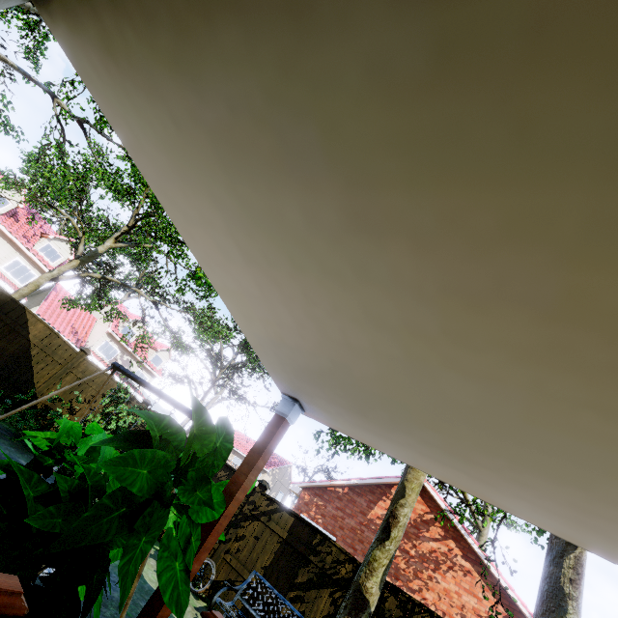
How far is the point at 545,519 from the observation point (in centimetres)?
188

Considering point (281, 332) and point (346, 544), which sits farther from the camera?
point (346, 544)

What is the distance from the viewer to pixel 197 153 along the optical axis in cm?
128

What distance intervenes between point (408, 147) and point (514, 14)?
0.98 ft

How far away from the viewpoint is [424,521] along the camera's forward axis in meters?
13.4

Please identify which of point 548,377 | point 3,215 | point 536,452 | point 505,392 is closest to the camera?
point 548,377

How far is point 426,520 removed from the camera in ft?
44.0

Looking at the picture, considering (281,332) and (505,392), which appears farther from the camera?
(281,332)

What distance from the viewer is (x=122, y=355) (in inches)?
1283

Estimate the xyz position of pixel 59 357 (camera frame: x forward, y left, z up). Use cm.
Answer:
(902, 728, -142)

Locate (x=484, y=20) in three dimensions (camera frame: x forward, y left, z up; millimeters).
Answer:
(594, -337, 554)

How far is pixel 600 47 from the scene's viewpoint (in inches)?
21.4

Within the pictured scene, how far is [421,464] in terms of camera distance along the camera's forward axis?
233 cm

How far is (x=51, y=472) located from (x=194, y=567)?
132cm

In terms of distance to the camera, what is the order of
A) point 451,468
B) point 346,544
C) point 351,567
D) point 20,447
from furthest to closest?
1. point 346,544
2. point 20,447
3. point 351,567
4. point 451,468

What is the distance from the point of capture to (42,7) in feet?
3.86

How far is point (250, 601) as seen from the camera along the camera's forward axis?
646 cm

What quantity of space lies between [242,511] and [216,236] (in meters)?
8.23

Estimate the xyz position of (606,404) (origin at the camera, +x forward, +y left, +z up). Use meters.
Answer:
(1.05, -1.02, -0.32)

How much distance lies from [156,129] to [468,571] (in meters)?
16.7

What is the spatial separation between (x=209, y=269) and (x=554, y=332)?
176cm

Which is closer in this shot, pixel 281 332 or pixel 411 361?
pixel 411 361

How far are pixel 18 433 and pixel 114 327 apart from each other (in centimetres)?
2623
